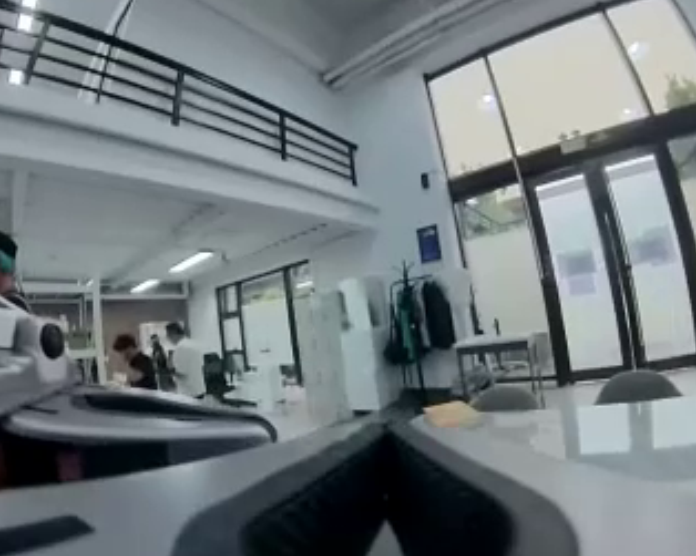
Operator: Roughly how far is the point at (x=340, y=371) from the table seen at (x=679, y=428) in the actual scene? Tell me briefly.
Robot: It comes to 4.00 metres.
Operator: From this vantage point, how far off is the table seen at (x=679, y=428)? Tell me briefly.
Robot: Around 0.61 metres.
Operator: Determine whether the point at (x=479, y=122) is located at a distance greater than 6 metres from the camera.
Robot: No.
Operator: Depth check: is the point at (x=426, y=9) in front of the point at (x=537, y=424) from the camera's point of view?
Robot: No.
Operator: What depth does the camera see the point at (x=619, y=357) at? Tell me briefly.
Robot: Estimated at 2.96 metres.
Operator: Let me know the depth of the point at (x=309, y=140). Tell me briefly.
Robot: That's 3.94 metres.
